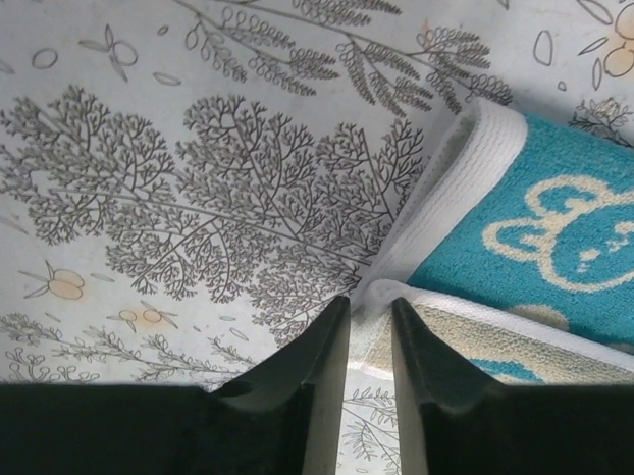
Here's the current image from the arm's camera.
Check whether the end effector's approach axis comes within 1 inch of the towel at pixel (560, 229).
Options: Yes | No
No
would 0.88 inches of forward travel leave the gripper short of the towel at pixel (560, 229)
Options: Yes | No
No
